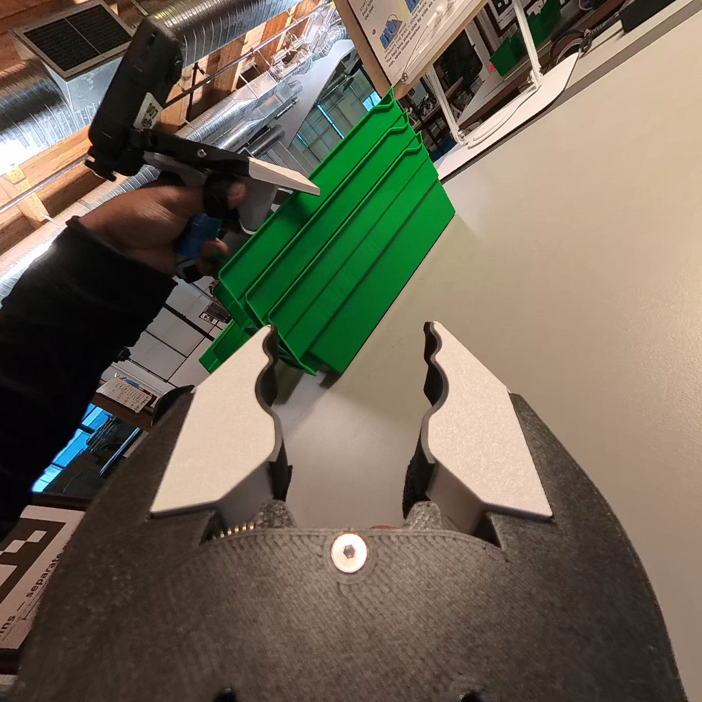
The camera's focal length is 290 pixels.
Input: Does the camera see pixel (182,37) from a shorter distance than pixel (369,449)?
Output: No.
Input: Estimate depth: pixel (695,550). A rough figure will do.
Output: Roughly 9 cm.
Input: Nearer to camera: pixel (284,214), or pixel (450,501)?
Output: Going with pixel (450,501).
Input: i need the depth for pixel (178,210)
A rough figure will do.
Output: 26 cm.
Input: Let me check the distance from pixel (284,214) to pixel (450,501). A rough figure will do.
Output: Just about 27 cm.
